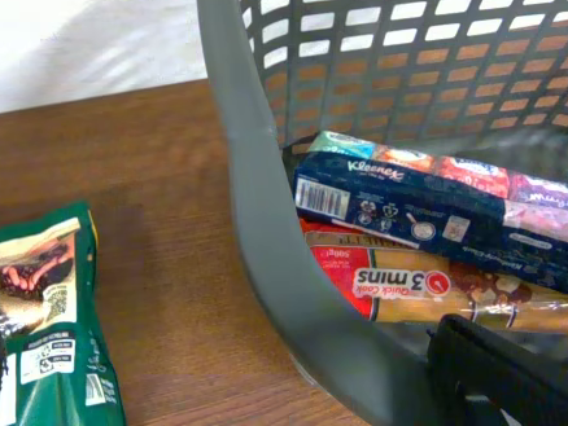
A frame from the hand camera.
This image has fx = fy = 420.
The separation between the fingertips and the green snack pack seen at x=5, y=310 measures 28 centimeters.
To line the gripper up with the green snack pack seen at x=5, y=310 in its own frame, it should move 17 centimeters to the left and 15 centimeters down.
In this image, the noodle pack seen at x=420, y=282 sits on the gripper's right.
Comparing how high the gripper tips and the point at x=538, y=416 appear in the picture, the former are higher.
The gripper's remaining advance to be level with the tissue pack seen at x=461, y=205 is 21 centimeters.
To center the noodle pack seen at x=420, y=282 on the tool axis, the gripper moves 15 centimeters to the right and 14 centimeters down.
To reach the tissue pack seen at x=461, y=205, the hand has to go right.
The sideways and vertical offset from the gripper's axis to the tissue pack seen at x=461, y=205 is 17 centimeters to the right and 7 centimeters down.
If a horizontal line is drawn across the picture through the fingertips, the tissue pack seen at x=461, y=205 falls above it.
